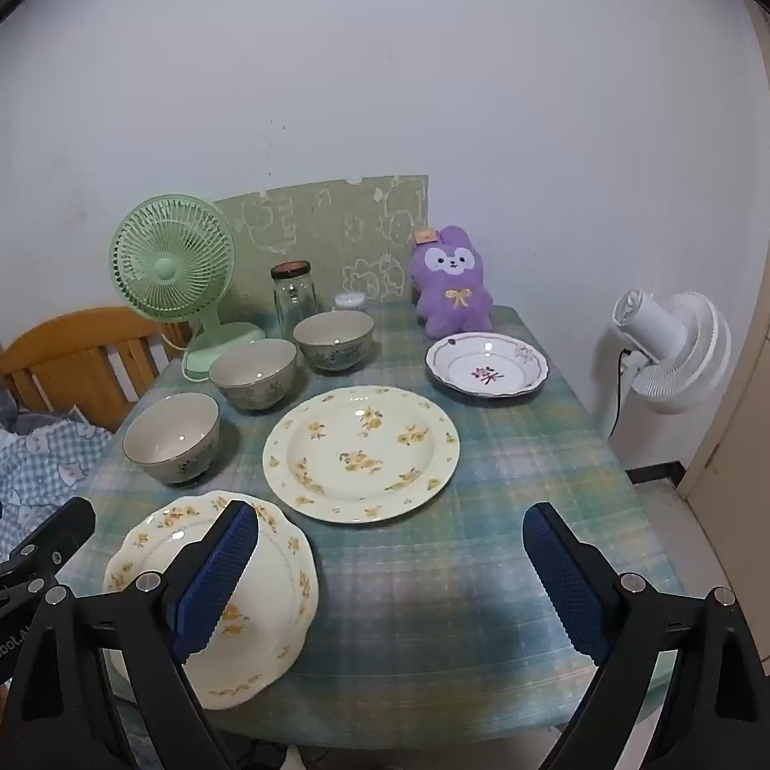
### If the purple plush toy were pulled directly toward the white floor fan, would it move to the right or left in the image?
(A) left
(B) right
(B) right

### Drawing a vertical line through the purple plush toy, how many of the white floor fan and the purple plush toy lie strictly to its right in the picture: none or one?
(A) none
(B) one
(B) one

